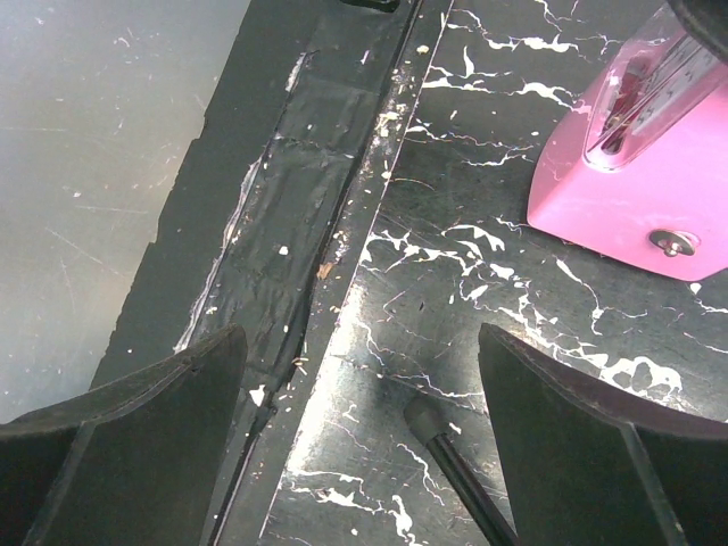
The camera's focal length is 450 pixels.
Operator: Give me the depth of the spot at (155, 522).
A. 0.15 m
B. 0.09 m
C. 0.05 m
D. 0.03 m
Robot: B
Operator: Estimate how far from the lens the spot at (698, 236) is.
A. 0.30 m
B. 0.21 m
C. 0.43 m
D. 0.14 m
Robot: B
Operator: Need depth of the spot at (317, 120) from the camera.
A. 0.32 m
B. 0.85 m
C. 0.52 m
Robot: A
